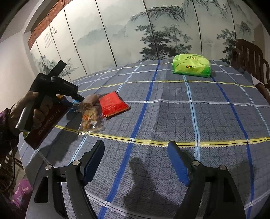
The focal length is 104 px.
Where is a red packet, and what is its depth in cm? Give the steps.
Location: (112, 103)
Edges: (101, 108), (123, 100)
Span in pixels = √((123 - 101)² + (108 - 100)²) = 23 px
True span ≈ 5.5 cm
Distance from the camera = focal length × true span / span in pixels = 104 × 5.5 / 23 = 24.9 cm
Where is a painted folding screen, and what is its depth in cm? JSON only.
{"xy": [151, 30], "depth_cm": 74.1}
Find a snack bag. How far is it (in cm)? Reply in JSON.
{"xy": [89, 116], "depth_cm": 22.0}
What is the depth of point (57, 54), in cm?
114.4
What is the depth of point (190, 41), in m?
0.73
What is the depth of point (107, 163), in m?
0.14
